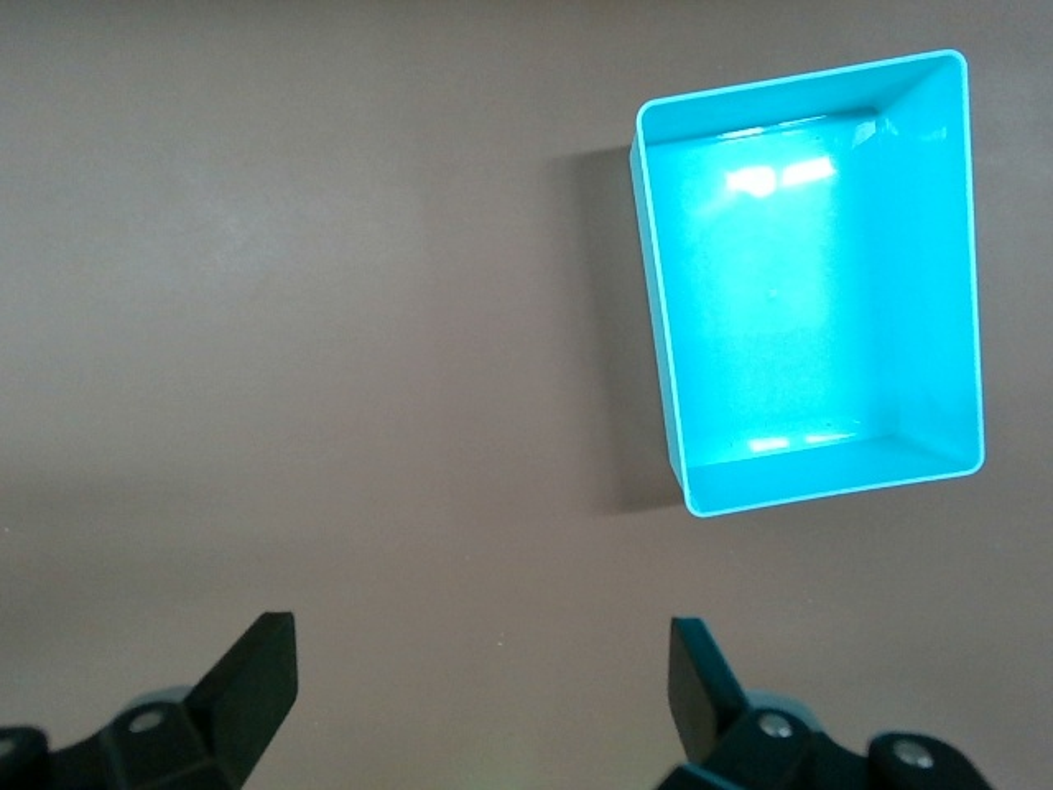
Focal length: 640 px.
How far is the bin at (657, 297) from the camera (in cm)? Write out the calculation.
Physical size: about 32.7 cm
Edges: (793, 76), (849, 492)
Size in the image = sqrt((849 - 793)^2 + (492 - 76)^2) = 420 px
Depth = focal length * physical size / size in the image = 640 * 32.7 / 420 = 49.8 cm
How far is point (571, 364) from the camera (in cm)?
59.8
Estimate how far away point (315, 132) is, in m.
0.57
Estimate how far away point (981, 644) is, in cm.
64.2
